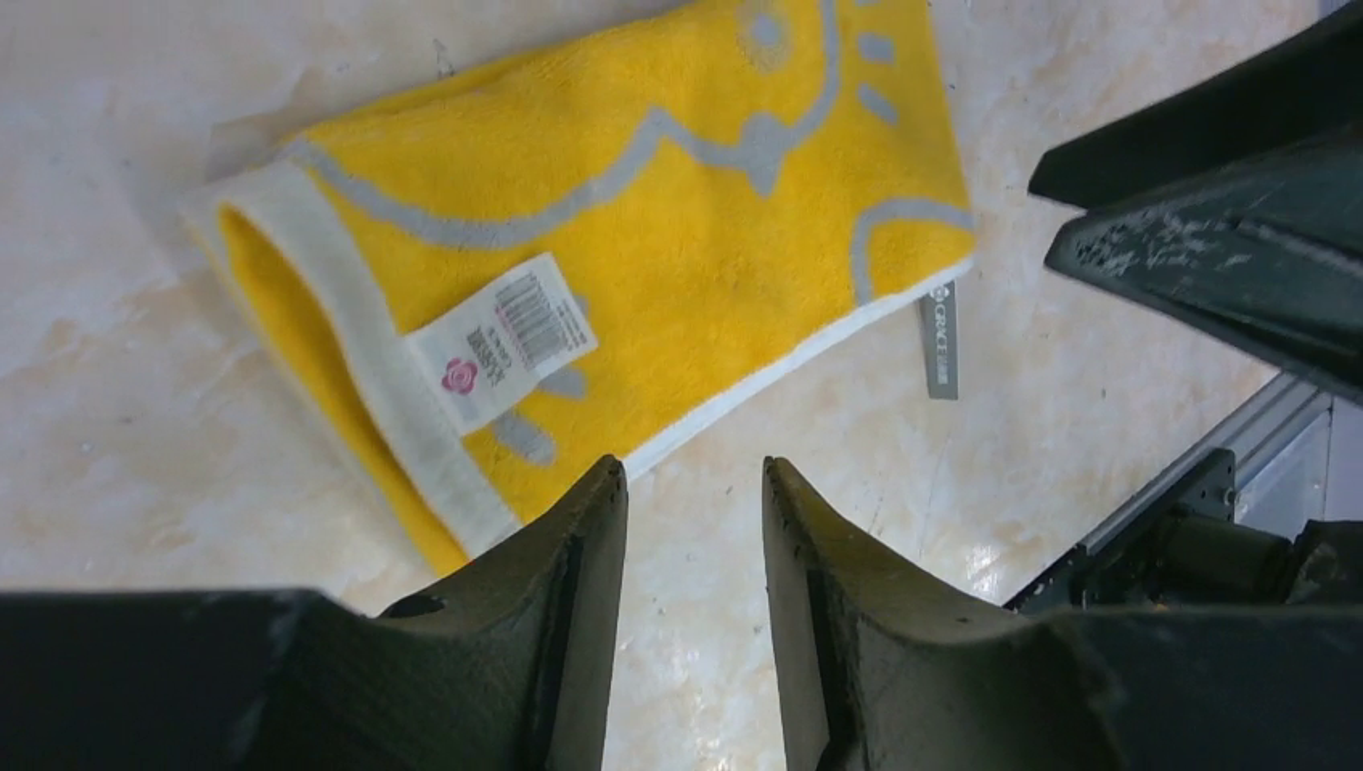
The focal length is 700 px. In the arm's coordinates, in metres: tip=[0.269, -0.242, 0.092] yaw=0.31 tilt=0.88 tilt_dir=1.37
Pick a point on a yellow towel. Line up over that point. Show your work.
Yellow towel: at (708, 151)
Going straight down, the gripper lands at: (576, 424)
Offset right in the picture ≈ 0.043 m
Offset up in the picture ≈ 0.082 m
Picture right, in the arm's axes = (cos(yaw), sin(yaw)) = (cos(0.31), sin(0.31)) = (0.952, 0.305)
Picture up, in the arm's axes = (-sin(yaw), cos(yaw)) = (-0.305, 0.952)
Move = offset right × picture right + offset up × picture up = 0.043 × (0.952, 0.305) + 0.082 × (-0.305, 0.952) = (0.016, 0.091) m
Goal = tip + move = (0.269, -0.242) + (0.016, 0.091) = (0.285, -0.151) m
Distance to move = √(0.016² + 0.091²) = 0.092 m
Already lined up (within 0.02 m)? 0.092 ≥ 0.02, so no
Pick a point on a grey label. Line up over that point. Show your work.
Grey label: at (939, 341)
Going straight down, the gripper lands at: (576, 424)
Offset right in the picture ≈ 0.184 m
Offset up in the picture ≈ 0.018 m
Picture right, in the arm's axes = (cos(yaw), sin(yaw)) = (cos(0.31), sin(0.31)) = (0.952, 0.305)
Picture up, in the arm's axes = (-sin(yaw), cos(yaw)) = (-0.305, 0.952)
Move = offset right × picture right + offset up × picture up = 0.184 × (0.952, 0.305) + 0.018 × (-0.305, 0.952) = (0.170, 0.073) m
Goal = tip + move = (0.269, -0.242) + (0.170, 0.073) = (0.439, -0.169) m
Distance to move = √(0.170² + 0.073²) = 0.185 m
Already lined up (within 0.02 m)? 0.185 ≥ 0.02, so no
